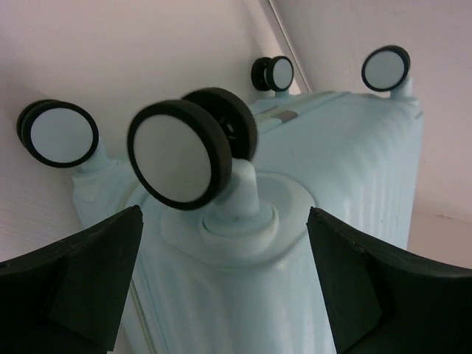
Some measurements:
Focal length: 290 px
Aligning the TCP with the luggage at pixel (355, 163) requires a shift to the right.
The approach-axis offset between the TCP and the luggage at pixel (355, 163) is 8.0 centimeters.
